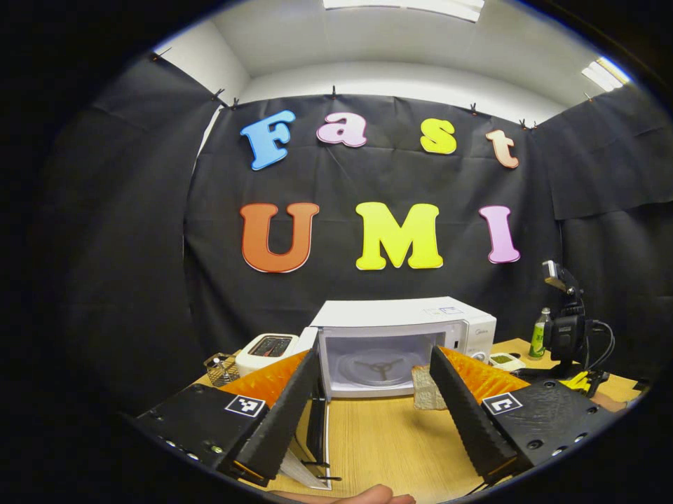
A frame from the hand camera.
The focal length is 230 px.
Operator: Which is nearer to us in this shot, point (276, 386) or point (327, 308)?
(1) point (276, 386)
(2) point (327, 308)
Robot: (1)
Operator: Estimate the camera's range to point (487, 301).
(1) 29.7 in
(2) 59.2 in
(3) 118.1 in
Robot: (1)
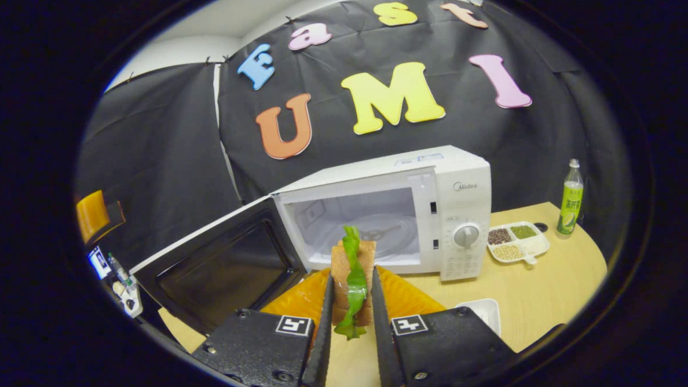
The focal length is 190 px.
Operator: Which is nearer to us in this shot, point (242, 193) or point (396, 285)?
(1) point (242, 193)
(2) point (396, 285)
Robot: (2)
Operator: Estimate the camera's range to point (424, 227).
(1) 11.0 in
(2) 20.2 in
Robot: (1)
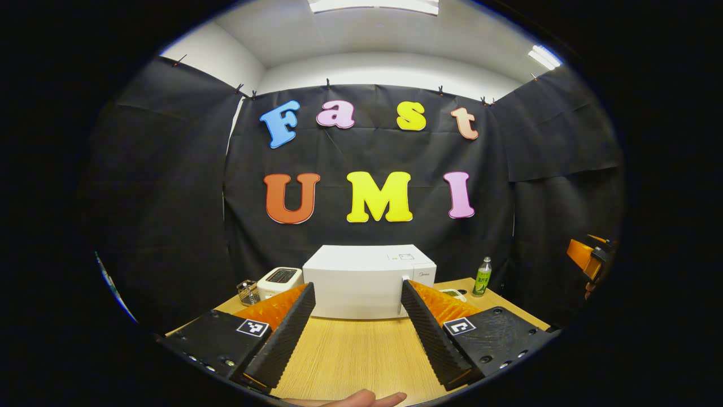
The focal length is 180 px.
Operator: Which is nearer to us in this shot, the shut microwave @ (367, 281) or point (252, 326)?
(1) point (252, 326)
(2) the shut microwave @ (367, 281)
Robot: (1)
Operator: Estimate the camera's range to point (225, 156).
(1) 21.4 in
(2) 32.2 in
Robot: (2)
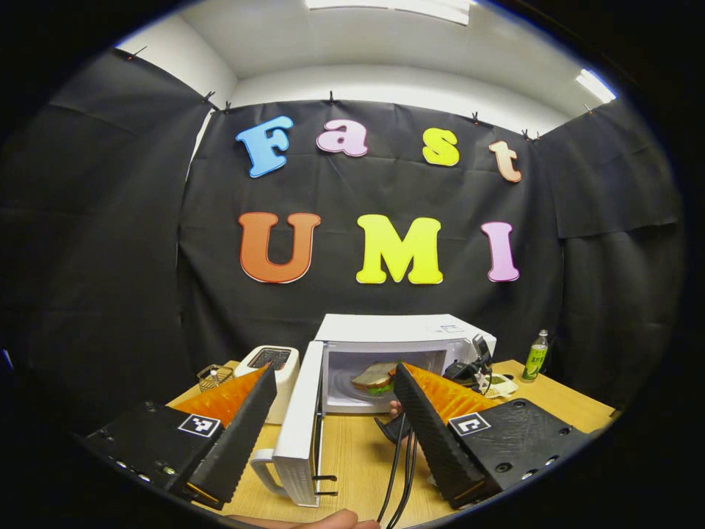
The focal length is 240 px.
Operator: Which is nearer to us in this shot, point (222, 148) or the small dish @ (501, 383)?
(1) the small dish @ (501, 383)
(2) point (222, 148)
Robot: (1)
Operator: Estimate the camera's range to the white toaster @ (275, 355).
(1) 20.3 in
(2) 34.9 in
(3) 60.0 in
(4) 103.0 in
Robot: (1)
